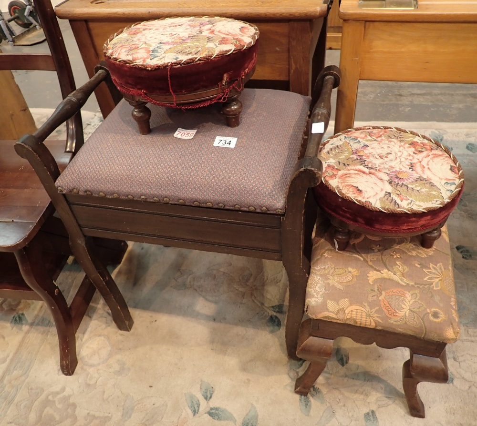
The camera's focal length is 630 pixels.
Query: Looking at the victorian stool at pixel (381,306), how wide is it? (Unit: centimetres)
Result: 30.6 centimetres
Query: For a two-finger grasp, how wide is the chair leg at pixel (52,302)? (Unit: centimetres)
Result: 4.3 centimetres
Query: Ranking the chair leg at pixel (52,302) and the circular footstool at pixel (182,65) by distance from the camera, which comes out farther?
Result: the chair leg
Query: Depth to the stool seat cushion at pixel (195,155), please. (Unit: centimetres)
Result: 121.1 centimetres
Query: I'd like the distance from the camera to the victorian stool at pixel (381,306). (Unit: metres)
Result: 1.204 metres
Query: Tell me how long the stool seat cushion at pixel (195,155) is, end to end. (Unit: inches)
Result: 18.5 inches
